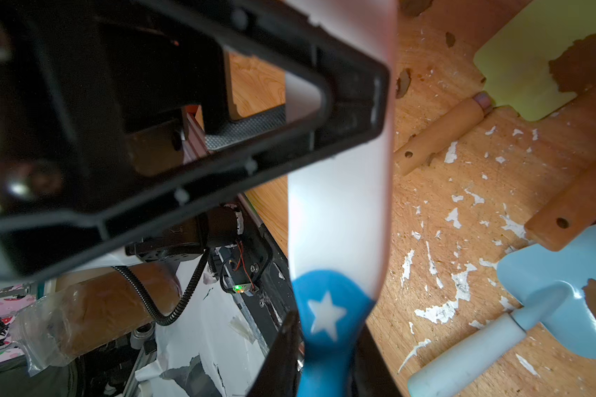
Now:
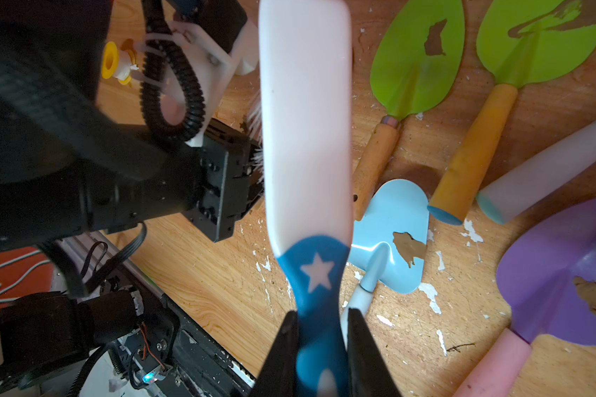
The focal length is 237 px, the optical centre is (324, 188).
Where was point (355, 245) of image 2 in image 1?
[517, 270]
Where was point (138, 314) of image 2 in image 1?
[238, 233]
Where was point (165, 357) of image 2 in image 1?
[255, 279]
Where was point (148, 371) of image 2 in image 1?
[238, 283]
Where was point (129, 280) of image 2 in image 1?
[235, 201]
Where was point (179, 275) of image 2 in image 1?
[281, 213]
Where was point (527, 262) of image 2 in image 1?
out of view
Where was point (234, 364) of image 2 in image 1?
hidden
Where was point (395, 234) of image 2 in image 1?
[592, 282]
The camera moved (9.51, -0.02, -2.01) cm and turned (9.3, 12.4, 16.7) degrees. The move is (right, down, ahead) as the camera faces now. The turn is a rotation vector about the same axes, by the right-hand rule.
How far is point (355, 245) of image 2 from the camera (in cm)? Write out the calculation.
Same point in image 1: (517, 270)
Lens distortion: small
Without the rotation = (517, 270) rotated by (-9.3, -12.4, -16.7) degrees = (469, 252)
Disparity in x = 469 - 355 = 114 px
Pixels from centre = 469 - 324 = 145 px
Depth = (focal length * move right - pixels from centre * move ahead) / disparity = (237 * 9.51 - 145 * (-2.01)) / 114 = (2253.87 - (-291.45)) / 114 = 2545.32 / 114 = 22.3 cm
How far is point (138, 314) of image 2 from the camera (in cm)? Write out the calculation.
Same point in image 1: (238, 233)
Lens distortion: small, but non-square pixels can throw off triangulation
Estimated depth ~ 36.9 cm
